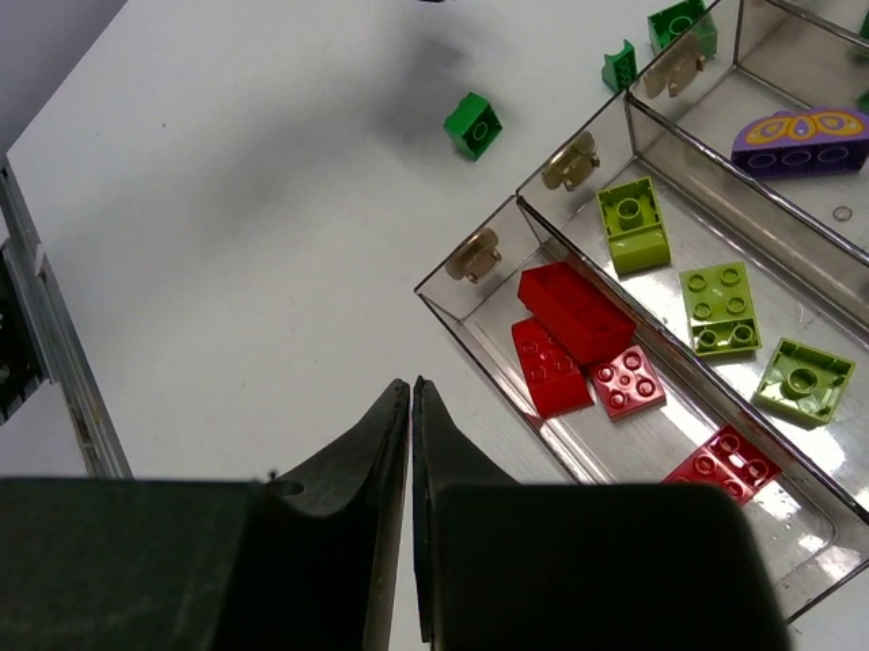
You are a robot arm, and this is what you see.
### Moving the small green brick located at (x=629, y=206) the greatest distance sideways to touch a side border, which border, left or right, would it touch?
Left

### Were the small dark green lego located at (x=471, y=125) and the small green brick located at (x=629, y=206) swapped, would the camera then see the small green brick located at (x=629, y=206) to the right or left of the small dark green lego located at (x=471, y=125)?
Left

